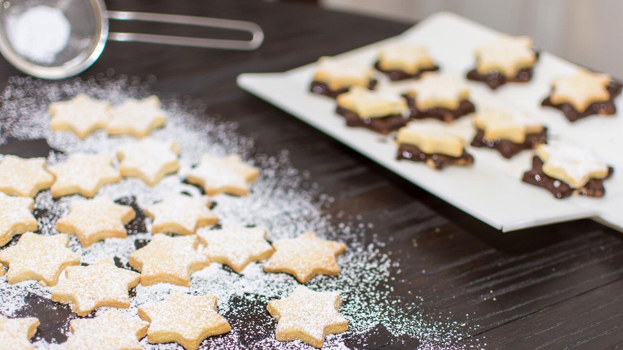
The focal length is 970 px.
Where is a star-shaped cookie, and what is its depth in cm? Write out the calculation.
Pixel: (95, 286)
Endpoints: (51, 293), (139, 278)
Size in the image = sqrt((139 - 51)^2 + (293 - 278)^2) = 89 px
Physical size ≈ 4.8 cm
Distance = focal length * physical size / size in the image = 970 * 4.8 / 89 = 52.3 cm
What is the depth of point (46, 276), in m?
0.529
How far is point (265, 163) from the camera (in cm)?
65.6
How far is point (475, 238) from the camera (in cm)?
59.0
